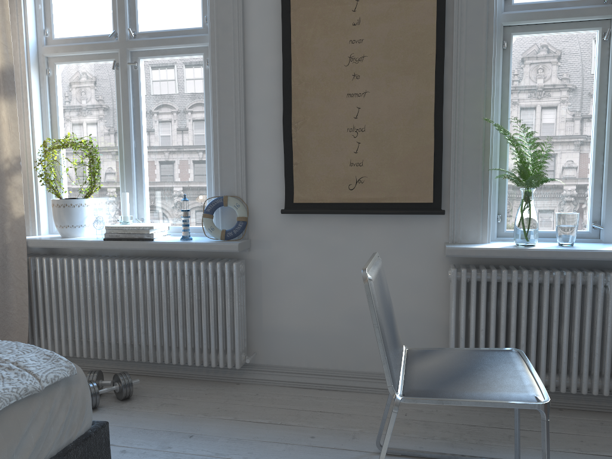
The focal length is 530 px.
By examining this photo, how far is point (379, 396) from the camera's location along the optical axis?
102 inches

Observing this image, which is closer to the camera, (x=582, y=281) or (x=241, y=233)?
(x=582, y=281)

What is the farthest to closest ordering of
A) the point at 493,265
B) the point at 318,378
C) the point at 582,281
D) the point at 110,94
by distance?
the point at 110,94, the point at 318,378, the point at 493,265, the point at 582,281

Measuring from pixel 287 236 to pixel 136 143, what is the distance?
1010mm

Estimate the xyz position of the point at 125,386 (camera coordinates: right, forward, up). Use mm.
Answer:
(-861, 2531, -703)

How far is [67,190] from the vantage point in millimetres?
2945

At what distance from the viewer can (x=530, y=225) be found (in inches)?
91.2

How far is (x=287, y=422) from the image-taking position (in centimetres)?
232

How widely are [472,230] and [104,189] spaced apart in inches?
79.4

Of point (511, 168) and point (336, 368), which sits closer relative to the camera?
point (511, 168)

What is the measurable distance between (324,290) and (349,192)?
51 cm

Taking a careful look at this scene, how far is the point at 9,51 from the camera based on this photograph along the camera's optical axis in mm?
2668

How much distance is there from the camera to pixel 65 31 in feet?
9.73

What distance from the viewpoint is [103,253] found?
293 cm

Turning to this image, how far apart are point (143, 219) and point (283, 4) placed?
136 centimetres

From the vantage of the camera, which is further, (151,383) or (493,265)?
(151,383)

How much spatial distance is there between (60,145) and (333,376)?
191 centimetres

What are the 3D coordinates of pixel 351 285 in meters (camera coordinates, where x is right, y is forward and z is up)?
(0.22, 2.64, -0.23)

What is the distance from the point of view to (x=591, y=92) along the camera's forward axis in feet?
7.95

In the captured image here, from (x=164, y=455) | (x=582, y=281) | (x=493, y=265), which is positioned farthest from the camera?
(x=493, y=265)

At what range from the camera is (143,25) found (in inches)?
113

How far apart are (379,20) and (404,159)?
643 mm

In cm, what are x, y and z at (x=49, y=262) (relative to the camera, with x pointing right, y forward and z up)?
(-139, 287, -13)
